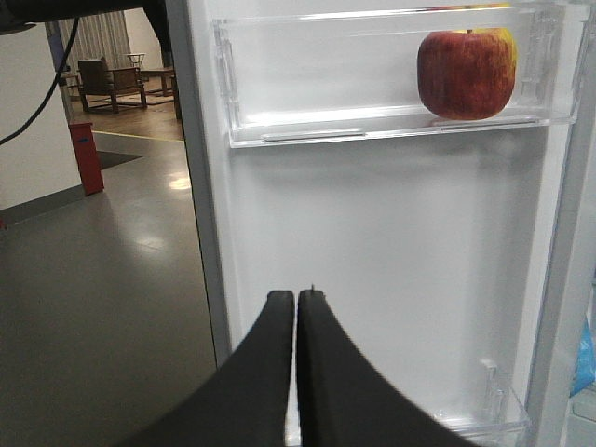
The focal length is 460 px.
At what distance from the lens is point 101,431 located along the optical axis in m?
1.548

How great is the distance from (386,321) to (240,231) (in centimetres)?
20.3

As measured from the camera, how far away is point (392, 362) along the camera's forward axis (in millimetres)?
561

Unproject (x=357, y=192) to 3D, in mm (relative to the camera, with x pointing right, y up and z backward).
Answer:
(62, 15, -456)

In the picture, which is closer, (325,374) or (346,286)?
(325,374)

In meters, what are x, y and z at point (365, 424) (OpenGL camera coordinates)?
(0.010, -0.030, -0.064)

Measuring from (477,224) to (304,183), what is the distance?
0.195m

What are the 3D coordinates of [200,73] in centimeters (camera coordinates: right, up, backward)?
(-7.4, 10.8, -37.6)

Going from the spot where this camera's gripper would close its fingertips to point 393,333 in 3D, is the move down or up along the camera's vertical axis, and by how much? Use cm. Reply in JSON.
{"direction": "down", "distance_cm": 11.6}

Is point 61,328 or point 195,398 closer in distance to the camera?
point 195,398

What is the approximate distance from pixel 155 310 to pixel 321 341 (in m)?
2.187

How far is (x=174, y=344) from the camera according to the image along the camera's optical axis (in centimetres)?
192.0

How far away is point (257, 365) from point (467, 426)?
22.93 inches

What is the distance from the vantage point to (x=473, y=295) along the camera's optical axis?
541 mm

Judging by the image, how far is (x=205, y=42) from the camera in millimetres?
371

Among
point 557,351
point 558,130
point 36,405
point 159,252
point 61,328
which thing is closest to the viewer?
point 558,130

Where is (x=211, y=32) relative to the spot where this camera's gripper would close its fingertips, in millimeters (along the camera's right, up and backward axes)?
(-65, 169, -252)

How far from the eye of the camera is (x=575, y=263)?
0.502 meters

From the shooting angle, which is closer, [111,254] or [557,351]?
[557,351]

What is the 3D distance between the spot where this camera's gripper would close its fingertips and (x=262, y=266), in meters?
0.358

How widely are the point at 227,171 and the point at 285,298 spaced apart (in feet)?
1.038

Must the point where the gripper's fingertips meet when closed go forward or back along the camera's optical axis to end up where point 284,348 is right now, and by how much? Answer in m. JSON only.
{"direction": "back", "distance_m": 0.031}

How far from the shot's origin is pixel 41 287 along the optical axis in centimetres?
230.1

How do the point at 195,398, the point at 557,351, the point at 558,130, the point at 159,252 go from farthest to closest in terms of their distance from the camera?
the point at 159,252, the point at 557,351, the point at 558,130, the point at 195,398

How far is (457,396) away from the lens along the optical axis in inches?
22.69

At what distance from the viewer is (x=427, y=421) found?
6.6cm

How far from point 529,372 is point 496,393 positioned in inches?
1.94
